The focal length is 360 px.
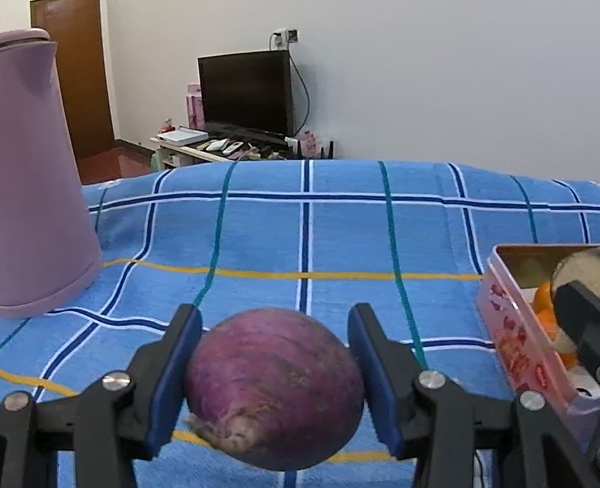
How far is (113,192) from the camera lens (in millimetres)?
362

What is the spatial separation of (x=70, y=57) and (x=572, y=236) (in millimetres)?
4591

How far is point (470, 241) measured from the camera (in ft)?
1.003

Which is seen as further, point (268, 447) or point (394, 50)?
point (394, 50)

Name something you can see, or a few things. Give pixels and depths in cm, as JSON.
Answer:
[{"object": "purple root", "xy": [275, 392], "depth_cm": 7.7}]

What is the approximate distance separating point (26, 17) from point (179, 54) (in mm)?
2390

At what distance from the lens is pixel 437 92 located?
4.046ft

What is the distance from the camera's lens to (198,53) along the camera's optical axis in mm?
2188

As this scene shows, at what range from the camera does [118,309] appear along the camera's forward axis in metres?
0.248

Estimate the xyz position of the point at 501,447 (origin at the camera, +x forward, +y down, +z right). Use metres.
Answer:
(0.066, 0.050, 0.050)

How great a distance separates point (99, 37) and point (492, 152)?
430.3cm

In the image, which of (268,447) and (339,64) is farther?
(339,64)

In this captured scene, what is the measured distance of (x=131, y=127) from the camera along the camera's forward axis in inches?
138.50

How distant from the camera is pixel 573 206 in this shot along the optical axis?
30.5 cm

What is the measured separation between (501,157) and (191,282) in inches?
49.75

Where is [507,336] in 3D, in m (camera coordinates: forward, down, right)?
(0.200, 0.062, 0.137)

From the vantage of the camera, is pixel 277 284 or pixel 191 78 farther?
pixel 191 78

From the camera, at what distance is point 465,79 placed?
1130 millimetres
